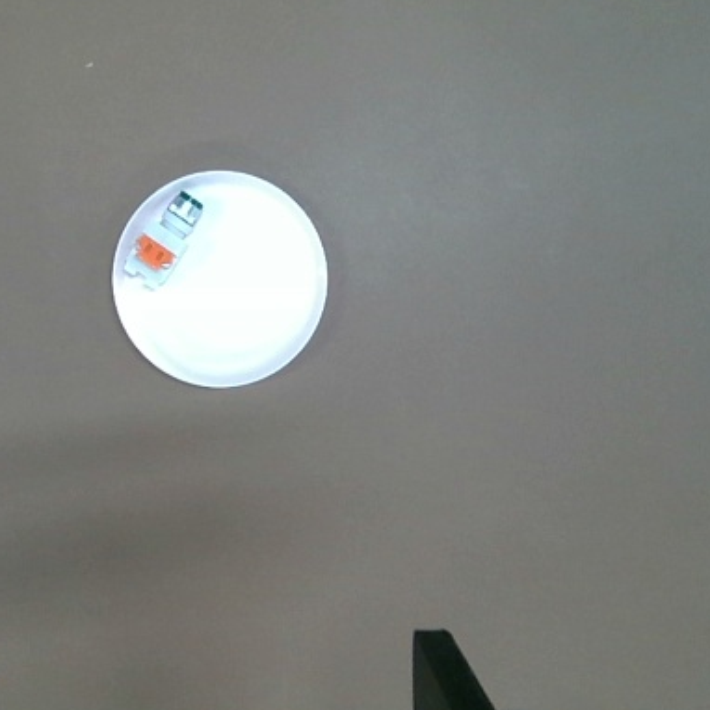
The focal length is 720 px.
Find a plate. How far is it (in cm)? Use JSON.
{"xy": [235, 315], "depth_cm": 63.2}
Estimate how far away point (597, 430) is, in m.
0.64
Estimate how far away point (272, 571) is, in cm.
66.4
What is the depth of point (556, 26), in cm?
60.5
